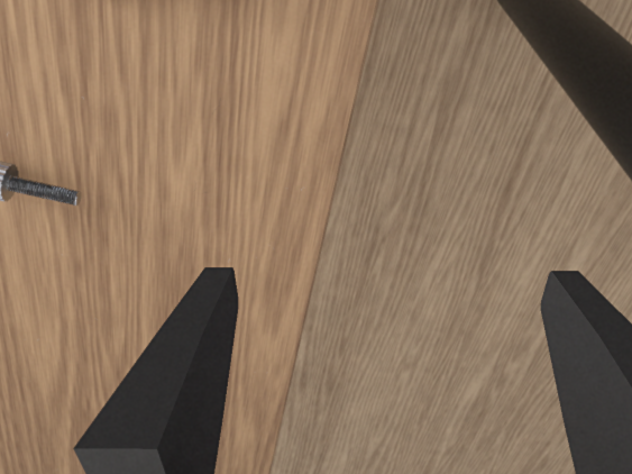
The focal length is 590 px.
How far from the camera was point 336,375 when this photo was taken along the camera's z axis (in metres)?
1.695

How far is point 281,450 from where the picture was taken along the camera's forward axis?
1921 millimetres

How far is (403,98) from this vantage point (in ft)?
3.912

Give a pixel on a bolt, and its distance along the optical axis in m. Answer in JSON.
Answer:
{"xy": [11, 182], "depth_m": 0.451}

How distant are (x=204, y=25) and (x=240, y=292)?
0.232 meters

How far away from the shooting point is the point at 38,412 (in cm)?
64.2

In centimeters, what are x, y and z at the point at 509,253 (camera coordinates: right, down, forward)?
(47.3, 4.0, 140.6)

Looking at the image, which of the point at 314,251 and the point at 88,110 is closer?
the point at 88,110

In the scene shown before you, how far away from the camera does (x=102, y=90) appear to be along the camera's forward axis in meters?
0.424

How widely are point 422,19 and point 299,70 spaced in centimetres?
78.4

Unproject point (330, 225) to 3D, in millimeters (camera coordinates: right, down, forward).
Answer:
(36, -28, 1387)

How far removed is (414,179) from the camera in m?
1.301

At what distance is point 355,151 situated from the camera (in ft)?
4.163

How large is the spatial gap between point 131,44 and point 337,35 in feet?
0.451

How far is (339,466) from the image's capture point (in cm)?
196.1

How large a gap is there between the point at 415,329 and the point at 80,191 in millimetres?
1233
